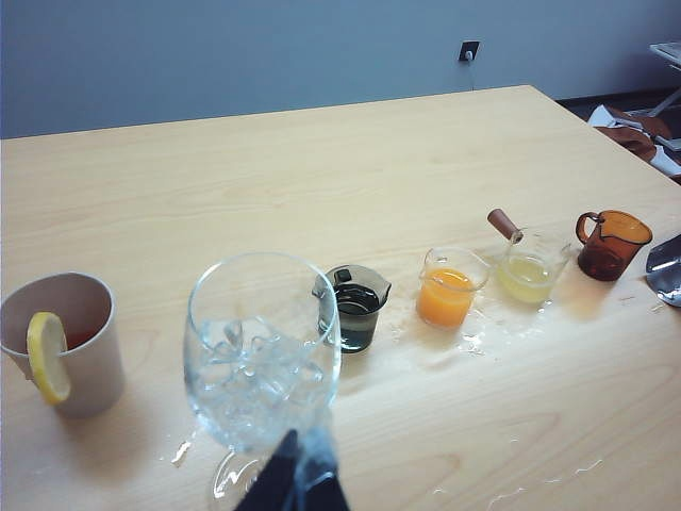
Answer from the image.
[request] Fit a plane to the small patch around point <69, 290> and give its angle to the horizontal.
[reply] 75°
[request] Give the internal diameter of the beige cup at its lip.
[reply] 7.0 centimeters
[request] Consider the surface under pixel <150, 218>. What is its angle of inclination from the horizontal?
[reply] 0°
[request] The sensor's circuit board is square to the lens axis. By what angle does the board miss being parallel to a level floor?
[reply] 48°
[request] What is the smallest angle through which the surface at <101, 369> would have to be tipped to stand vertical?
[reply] 7°
